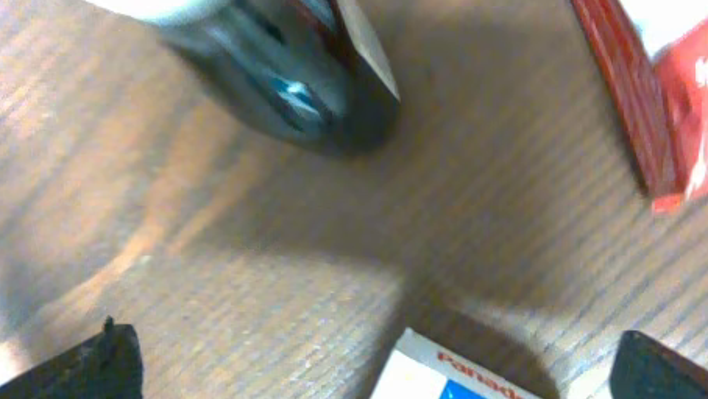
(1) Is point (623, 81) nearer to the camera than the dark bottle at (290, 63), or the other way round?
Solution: the dark bottle at (290, 63)
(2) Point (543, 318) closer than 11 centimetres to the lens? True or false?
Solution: false
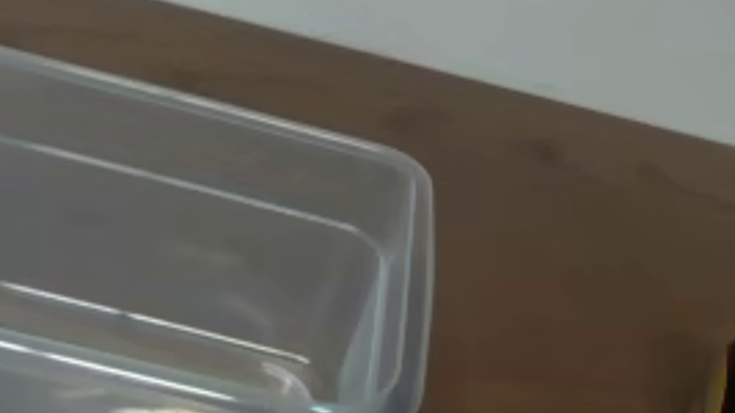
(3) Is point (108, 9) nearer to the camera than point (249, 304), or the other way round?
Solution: point (249, 304)
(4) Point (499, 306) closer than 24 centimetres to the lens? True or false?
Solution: false
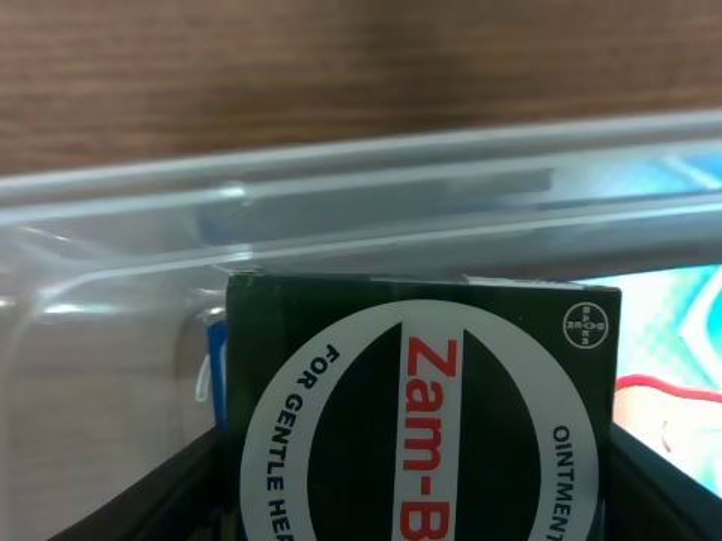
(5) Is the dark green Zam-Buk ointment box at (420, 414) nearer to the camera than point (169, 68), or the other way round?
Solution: the dark green Zam-Buk ointment box at (420, 414)
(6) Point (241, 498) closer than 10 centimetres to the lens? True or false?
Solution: true
